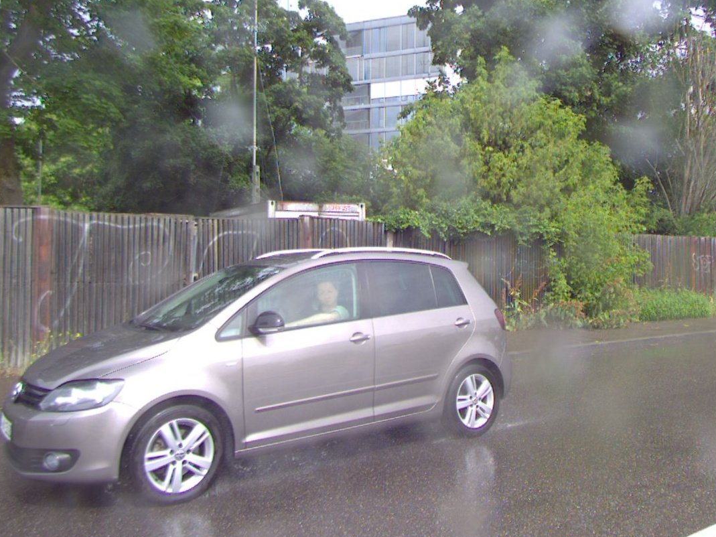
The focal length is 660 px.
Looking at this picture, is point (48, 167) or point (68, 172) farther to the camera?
point (68, 172)

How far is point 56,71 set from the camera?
49.8 feet

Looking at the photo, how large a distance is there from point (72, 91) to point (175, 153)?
38.1ft

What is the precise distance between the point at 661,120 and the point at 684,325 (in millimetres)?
8706

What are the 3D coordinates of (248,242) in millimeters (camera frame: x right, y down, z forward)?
(-1723, -392, 10507)

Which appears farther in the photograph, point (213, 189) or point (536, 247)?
point (213, 189)

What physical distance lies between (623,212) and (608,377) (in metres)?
5.36

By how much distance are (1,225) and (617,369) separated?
1154 centimetres

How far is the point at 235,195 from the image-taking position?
30.1 metres

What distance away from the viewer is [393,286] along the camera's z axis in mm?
5746

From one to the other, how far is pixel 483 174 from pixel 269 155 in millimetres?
20752

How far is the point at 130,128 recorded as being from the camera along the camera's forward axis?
89.8 ft

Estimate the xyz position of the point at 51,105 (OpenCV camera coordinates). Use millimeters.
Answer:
(-6766, -3483, 14825)

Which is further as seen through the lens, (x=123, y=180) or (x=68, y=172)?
(x=68, y=172)

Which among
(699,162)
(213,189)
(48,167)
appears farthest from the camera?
(48,167)

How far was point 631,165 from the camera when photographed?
20611 mm

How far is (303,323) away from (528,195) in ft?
43.5

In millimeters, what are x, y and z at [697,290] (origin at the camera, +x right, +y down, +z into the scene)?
(8926, 546, 16971)

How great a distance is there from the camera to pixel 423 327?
208 inches

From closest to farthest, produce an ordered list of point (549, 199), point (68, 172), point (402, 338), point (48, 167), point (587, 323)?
point (402, 338)
point (587, 323)
point (549, 199)
point (48, 167)
point (68, 172)

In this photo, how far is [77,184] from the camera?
46.1m

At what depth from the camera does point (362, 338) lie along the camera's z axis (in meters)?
5.06

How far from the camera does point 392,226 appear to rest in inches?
472
